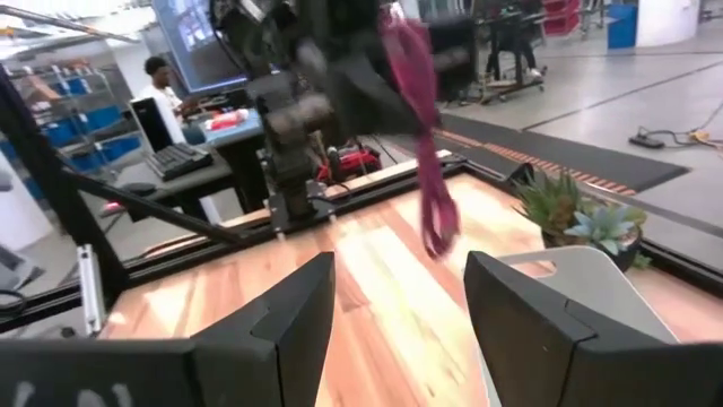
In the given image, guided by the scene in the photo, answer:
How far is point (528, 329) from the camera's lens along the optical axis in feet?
0.230

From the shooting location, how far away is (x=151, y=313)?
1.953 feet

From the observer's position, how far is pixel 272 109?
270 mm

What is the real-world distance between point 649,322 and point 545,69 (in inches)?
223.52

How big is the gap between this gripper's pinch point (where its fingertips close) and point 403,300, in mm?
396

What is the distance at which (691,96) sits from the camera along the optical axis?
3203 mm

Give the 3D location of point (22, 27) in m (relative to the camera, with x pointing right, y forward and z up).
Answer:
(-3.893, 4.082, 1.997)

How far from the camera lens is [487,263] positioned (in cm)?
9.3

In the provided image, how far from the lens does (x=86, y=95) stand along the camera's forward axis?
4584 mm

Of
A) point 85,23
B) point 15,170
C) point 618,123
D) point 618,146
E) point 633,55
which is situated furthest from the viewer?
point 633,55

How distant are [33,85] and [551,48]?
23.141 ft

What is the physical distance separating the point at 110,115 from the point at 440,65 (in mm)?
5777

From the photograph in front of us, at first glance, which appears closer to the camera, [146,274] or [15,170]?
[146,274]

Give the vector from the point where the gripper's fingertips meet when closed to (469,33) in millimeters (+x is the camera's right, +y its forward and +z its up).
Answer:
(73, 186, 158)

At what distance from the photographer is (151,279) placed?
0.696m

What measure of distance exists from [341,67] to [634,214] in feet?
1.188

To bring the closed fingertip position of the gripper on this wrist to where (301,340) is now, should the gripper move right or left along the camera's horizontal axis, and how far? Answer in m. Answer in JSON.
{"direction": "left", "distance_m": 0.023}

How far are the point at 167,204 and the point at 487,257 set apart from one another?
1080mm

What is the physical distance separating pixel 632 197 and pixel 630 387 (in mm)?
2528

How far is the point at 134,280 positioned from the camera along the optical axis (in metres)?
0.688

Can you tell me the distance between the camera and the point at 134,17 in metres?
4.501

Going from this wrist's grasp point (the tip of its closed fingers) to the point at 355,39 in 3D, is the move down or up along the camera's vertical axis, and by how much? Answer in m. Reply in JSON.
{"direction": "up", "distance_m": 0.149}

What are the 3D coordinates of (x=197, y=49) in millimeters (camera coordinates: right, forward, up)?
(-567, 1207, 519)

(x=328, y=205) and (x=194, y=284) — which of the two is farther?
(x=328, y=205)

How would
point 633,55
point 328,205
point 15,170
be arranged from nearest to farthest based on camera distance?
point 328,205 → point 15,170 → point 633,55

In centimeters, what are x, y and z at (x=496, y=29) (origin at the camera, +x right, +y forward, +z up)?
(161.9, 452.5, 218.5)

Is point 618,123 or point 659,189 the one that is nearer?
point 659,189
